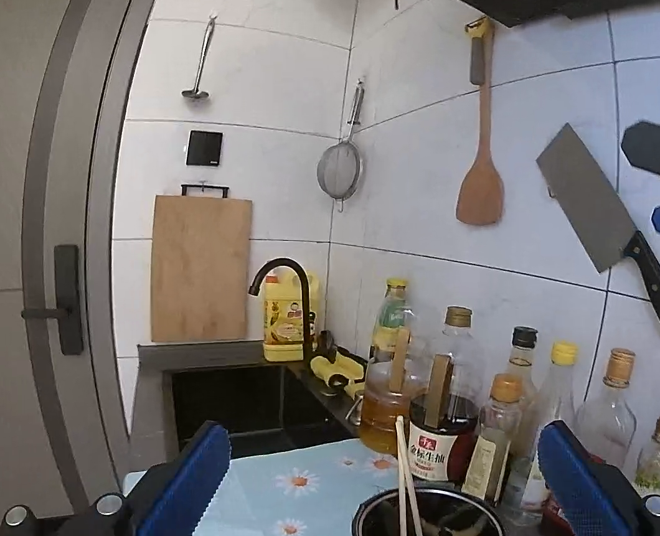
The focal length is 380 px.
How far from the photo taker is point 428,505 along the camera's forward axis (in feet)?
0.792

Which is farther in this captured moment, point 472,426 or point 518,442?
point 472,426

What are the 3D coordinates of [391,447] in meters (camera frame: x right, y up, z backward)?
(0.093, -0.282, -0.552)

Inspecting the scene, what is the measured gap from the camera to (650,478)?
0.233 meters

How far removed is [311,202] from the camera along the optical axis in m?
1.044

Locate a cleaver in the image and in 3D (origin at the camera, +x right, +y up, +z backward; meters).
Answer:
(600, 217), at (0.307, 0.069, -0.363)

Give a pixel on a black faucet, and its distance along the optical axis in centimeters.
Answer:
(306, 309), 90.3 centimeters

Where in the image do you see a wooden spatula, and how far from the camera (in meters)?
[482, 160], 0.548 meters

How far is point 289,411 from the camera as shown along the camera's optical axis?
3.096ft

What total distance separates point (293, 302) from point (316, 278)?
0.329 ft

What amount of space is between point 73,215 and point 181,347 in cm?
44.5

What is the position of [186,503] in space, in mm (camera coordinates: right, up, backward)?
(-38, -56, -78)

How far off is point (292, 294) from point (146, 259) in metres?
0.387

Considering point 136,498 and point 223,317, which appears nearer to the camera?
point 136,498

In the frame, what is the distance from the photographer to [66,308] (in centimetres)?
80.5

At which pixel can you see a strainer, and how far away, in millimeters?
[342, 163], 907 millimeters

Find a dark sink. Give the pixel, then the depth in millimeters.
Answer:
[253,403], 933 millimeters

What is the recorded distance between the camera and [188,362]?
0.891 metres

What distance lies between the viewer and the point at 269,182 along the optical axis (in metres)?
0.990

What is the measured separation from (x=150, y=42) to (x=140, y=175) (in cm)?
36.6

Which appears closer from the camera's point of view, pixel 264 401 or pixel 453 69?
pixel 453 69

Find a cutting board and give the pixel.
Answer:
(198,266)

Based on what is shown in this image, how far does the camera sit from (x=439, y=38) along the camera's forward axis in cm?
65.5
